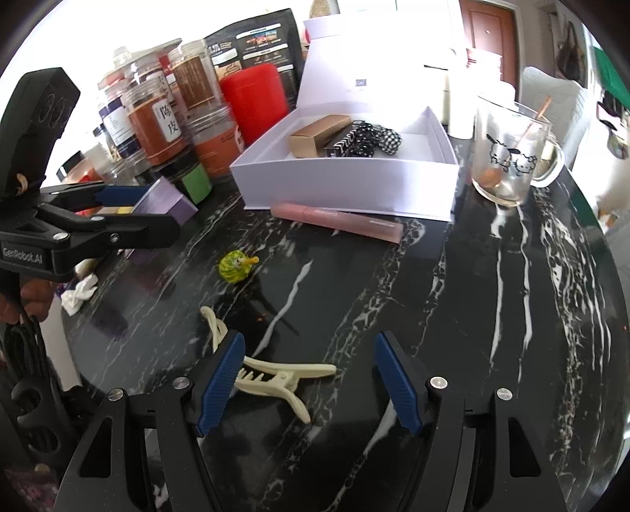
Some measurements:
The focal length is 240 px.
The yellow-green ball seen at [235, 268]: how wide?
0.026m wide.
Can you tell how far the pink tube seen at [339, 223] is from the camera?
0.210m or so.
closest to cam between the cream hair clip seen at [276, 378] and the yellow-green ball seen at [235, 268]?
The cream hair clip is the nearer one.
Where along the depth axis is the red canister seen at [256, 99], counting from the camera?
Depth: 0.294m.
